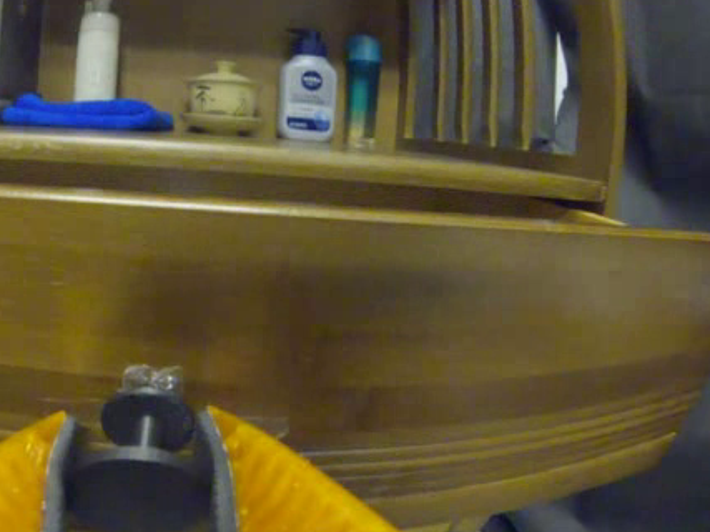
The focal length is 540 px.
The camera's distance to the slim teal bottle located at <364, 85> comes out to 632 millimeters.
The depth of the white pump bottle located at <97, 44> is 487 millimeters.
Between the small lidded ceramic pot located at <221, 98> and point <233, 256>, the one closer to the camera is point <233, 256>.
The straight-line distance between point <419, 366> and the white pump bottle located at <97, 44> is 535 millimeters.
